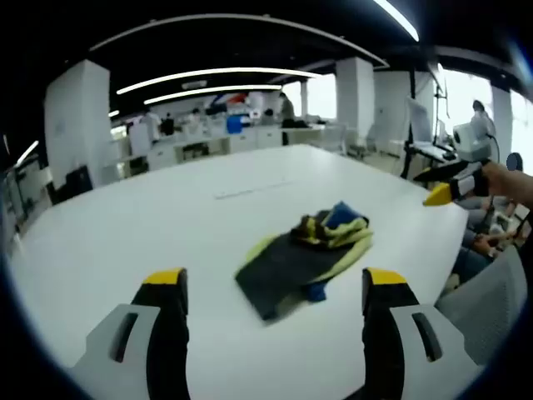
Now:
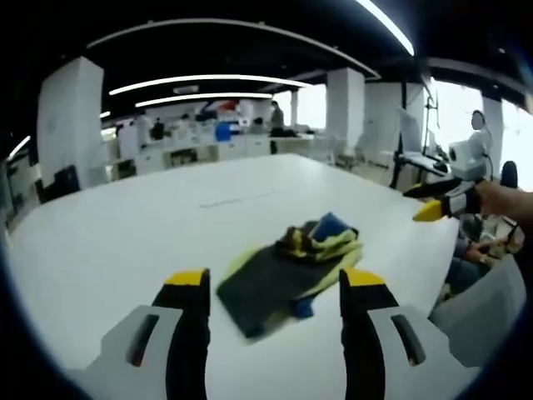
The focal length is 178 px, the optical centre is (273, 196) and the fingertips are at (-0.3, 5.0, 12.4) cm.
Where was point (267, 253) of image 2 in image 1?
[283, 241]
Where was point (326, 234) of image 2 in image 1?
[339, 222]
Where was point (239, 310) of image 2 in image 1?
[256, 294]
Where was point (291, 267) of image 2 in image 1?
[305, 253]
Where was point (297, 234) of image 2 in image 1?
[311, 222]
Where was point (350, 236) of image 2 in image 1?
[360, 224]
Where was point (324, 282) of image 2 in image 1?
[336, 267]
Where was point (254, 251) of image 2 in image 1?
[270, 239]
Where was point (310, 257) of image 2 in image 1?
[323, 244]
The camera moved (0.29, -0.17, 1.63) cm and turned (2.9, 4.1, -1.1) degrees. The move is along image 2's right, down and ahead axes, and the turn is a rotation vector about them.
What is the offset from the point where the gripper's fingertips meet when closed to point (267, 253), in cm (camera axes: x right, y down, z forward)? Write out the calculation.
In image 1: (283, 241)
Lens distortion: small
Without the rotation = (283, 241) rotated by (-2.9, -4.1, 1.1) degrees = (269, 251)
Parallax in x = 269 - 267 = 2 px, too small to triangulate
Depth by eye ≈ 28.9 cm
Right of the camera ≈ -1.0 cm
Down from the camera ≈ 9.7 cm
Offset = (right, down, depth) - fingertips = (-1.0, 9.7, 28.9) - (-0.3, 5.0, 12.4) = (-0.7, 4.7, 16.5) cm
Is that point where the fingertips would close? no
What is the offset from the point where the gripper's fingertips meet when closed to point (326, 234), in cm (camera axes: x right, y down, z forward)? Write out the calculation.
In image 1: (339, 222)
Lens distortion: small
Without the rotation = (339, 222) rotated by (-2.9, -4.1, 1.1) degrees = (325, 232)
Parallax in y = 232 - 234 = -2 px, too small to triangulate
Depth by eye ≈ 32.5 cm
Right of the camera ≈ 10.3 cm
Down from the camera ≈ 7.4 cm
Offset = (right, down, depth) - fingertips = (10.3, 7.4, 32.5) - (-0.3, 5.0, 12.4) = (10.6, 2.4, 20.1) cm
Is that point where the fingertips would close? no
